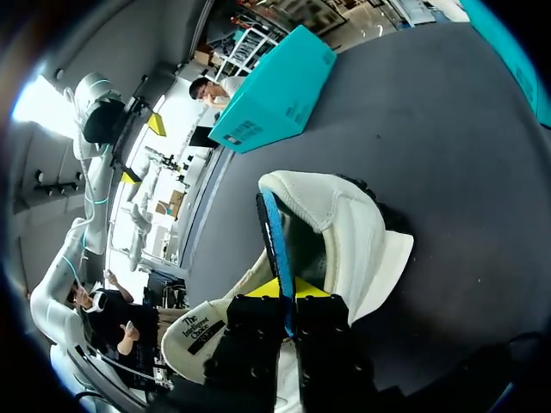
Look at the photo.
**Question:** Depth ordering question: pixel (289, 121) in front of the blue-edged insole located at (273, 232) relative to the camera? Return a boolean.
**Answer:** false

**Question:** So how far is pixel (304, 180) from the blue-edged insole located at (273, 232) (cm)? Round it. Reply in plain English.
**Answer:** The segment joining pixel (304, 180) and the blue-edged insole located at (273, 232) has a length of 3 cm.

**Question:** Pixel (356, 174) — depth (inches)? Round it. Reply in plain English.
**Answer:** From the lens, pixel (356, 174) is about 8 in away.

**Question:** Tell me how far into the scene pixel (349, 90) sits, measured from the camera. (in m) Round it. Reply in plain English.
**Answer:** Relative to the camera, pixel (349, 90) sits at a depth of 0.26 m.

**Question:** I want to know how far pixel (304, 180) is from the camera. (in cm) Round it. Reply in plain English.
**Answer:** Pixel (304, 180) lies at roughly 10 cm from the camera.

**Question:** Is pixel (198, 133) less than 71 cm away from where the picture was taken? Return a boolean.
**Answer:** false

